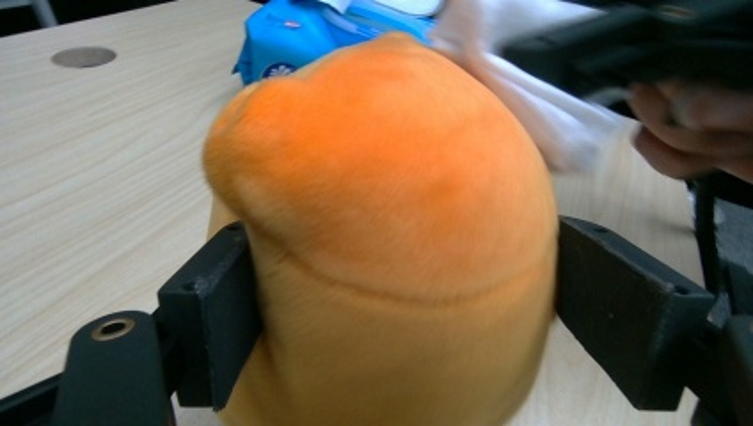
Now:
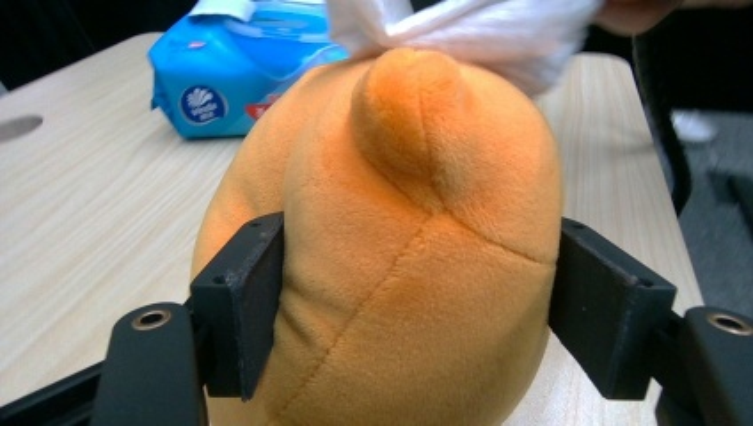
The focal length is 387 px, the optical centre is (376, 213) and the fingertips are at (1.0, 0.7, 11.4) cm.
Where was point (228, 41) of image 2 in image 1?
[323, 29]
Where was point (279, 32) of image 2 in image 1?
[370, 32]
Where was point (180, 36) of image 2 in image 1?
[278, 12]
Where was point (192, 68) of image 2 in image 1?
[283, 45]
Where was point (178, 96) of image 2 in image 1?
[262, 68]
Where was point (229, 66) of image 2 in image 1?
[318, 52]
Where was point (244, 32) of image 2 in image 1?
[340, 24]
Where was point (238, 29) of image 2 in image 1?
[335, 20]
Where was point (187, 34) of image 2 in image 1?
[285, 12]
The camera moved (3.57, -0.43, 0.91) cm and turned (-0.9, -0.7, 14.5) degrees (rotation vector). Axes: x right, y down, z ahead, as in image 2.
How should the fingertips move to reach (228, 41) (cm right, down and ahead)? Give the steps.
Same point in image 1: (323, 29)
Lens distortion: small
With the camera's turn undone = (323, 29) rotated by (0.9, 0.7, -14.5) degrees = (282, 41)
Shift in x = 282 - 228 = 54 px
Pixels from centre = 282 - 376 = -94 px
Depth = (focal length × move right - pixels from centre × move ahead) / shift = (387 × 3.57 - (-94) × 0.91) / 54 = (1381.59 - (-85.54)) / 54 = 1467.13 / 54 = 27.2 cm
Right of the camera = (x - centre x) × depth / focal length = (228 - 376) × 27.2 / 387 = -10.4 cm
Down from the camera = (y - centre y) × depth / focal length = (41 - 213) × 27.2 / 387 = -12.1 cm
Offset = (right, down, depth) - fingertips = (-10.4, -12.1, 27.2) - (1.0, 0.7, 11.4) = (-11.4, -12.8, 15.8) cm
Between the fingers? no
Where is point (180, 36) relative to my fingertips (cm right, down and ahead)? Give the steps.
Same point in image 1: (278, 12)
Lens distortion: small
With the camera's turn undone = (278, 12) rotated by (0.9, 0.7, -14.5) degrees = (234, 36)
Shift in x = 234 - 180 = 54 px
Pixels from centre = 234 - 376 = -142 px
Depth = (focal length × move right - pixels from centre × move ahead) / shift = (387 × 3.57 - (-142) × 0.91) / 54 = (1381.59 - (-129.22)) / 54 = 1510.81 / 54 = 28.0 cm
Right of the camera ≈ -14.4 cm
Down from the camera ≈ -13.0 cm
Offset = (right, down, depth) - fingertips = (-14.4, -13.0, 28.0) - (1.0, 0.7, 11.4) = (-15.4, -13.7, 16.6) cm
Between the fingers? no
